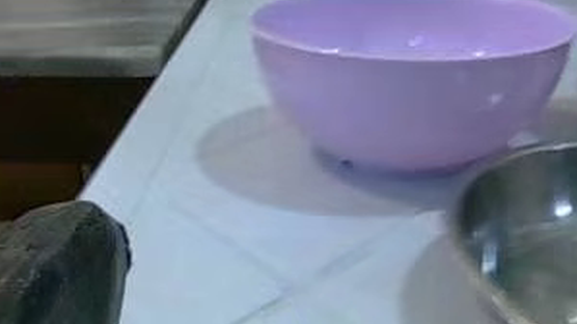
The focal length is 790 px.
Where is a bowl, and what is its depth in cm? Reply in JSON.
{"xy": [396, 76], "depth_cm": 29.1}
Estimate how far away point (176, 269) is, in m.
0.285
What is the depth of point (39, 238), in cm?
8.2
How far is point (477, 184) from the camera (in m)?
0.278
